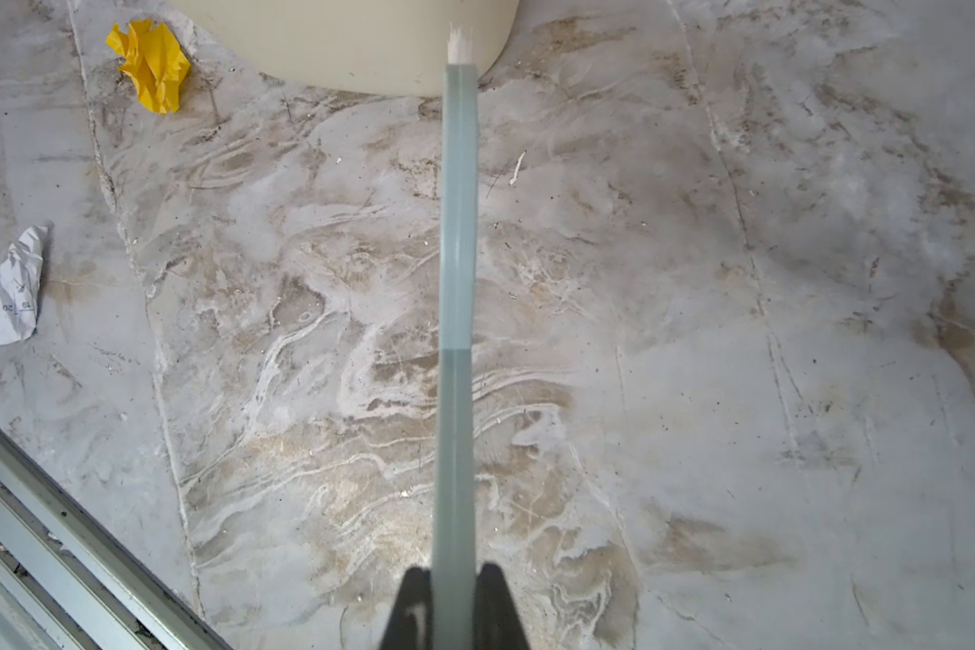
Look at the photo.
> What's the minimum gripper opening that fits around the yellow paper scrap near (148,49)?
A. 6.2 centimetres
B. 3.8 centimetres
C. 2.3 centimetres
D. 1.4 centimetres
B
